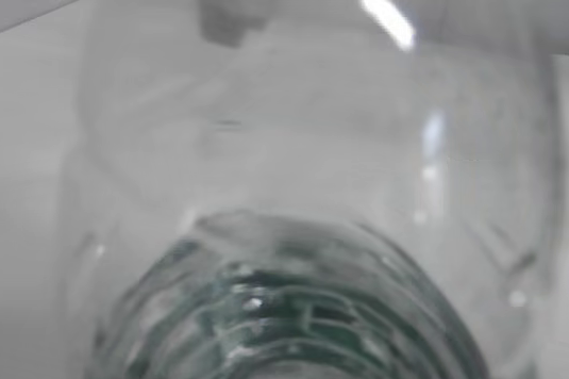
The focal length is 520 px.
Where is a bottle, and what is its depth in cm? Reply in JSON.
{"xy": [312, 210], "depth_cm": 27.9}
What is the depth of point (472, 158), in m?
0.33
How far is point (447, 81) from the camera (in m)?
0.42
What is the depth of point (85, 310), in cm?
21.4
